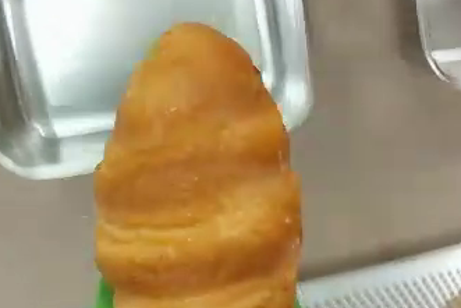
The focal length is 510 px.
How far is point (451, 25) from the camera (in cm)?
31.8
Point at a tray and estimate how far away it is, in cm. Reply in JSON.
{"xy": [61, 4], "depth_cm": 30.2}
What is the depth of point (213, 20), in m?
0.311
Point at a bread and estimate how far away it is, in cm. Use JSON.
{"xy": [198, 234], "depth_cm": 9.9}
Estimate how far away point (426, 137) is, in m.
0.339
